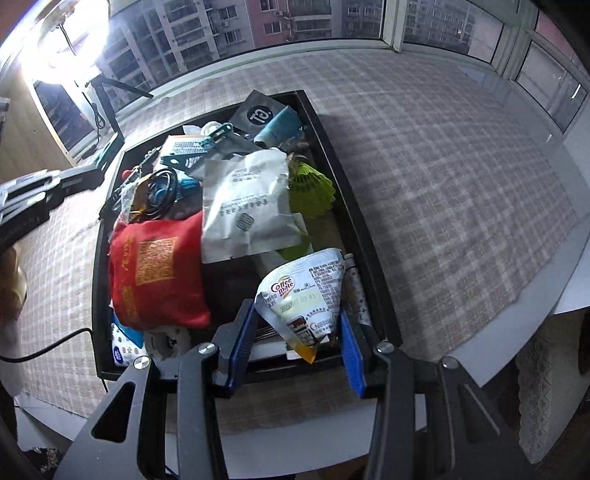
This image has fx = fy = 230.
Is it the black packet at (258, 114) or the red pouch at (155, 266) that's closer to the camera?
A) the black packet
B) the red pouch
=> B)
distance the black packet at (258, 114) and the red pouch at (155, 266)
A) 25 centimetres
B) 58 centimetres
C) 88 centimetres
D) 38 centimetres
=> A)
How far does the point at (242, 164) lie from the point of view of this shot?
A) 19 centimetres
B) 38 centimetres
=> A)
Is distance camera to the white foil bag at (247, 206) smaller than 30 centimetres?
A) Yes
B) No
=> A)
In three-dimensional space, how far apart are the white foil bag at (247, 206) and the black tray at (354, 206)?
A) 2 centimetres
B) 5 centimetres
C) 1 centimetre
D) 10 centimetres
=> D)
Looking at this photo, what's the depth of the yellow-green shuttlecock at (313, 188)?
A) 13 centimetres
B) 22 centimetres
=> B)
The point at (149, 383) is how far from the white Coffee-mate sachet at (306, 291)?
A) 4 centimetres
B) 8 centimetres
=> B)
